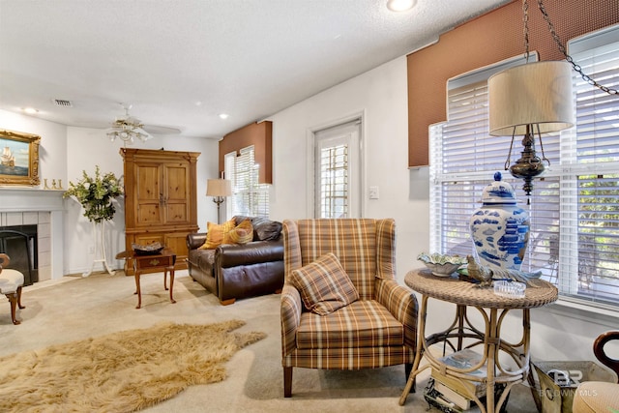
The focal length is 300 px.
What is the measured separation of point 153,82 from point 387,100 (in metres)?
2.44

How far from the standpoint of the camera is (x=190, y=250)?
14.3 ft

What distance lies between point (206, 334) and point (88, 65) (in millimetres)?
2649

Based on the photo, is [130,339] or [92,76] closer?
[130,339]

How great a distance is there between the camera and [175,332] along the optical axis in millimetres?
2611

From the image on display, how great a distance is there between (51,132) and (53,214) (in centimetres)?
125

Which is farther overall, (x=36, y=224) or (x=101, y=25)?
(x=36, y=224)

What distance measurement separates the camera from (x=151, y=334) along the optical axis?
2566 millimetres

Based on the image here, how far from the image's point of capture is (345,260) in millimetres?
2254

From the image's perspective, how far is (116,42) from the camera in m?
2.38

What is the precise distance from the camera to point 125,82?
3.20 metres

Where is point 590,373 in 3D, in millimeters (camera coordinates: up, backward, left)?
(-841, -1521, -1411)

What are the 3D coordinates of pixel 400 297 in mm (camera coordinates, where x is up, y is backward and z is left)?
(-550, -1830, -553)

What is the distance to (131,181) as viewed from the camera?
15.9ft

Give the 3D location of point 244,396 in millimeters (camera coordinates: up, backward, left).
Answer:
(-1125, -1796, 387)

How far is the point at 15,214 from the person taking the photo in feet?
13.8

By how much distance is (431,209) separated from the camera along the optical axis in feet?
7.98

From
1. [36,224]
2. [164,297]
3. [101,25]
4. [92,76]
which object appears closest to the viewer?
[101,25]

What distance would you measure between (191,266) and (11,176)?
2.70 m

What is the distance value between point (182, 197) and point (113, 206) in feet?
3.62

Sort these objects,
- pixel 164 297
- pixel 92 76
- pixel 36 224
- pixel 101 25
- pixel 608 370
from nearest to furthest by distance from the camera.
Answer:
pixel 608 370, pixel 101 25, pixel 92 76, pixel 164 297, pixel 36 224

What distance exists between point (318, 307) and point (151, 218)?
4.06 meters

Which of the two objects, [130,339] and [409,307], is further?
[130,339]
